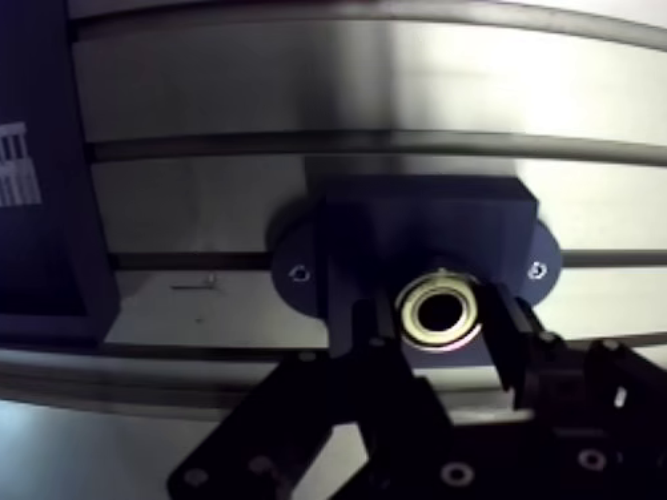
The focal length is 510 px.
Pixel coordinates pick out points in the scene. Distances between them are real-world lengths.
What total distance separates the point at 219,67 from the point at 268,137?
1.31 inches

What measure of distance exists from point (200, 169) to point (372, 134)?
66 mm

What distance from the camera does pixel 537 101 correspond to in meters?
0.175

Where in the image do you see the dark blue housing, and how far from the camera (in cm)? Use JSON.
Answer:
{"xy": [421, 220], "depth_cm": 17.1}

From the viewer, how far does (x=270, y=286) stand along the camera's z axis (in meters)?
0.214

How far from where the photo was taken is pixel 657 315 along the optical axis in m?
0.222

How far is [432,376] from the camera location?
238mm

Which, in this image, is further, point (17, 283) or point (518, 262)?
point (17, 283)

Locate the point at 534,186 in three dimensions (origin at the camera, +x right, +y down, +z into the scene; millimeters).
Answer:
(80, -25, 191)

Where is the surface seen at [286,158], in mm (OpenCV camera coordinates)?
(-17, -34, 187)

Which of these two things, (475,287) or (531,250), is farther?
(531,250)

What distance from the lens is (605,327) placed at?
0.223 m

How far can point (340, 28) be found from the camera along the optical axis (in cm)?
16.4

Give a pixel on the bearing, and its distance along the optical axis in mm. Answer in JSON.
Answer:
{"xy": [418, 309], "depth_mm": 175}

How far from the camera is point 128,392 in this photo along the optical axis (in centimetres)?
24.3

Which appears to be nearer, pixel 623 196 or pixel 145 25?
pixel 145 25

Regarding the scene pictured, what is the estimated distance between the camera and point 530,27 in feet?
0.541

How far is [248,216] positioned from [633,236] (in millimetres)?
167

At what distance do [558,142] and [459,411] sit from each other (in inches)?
5.37
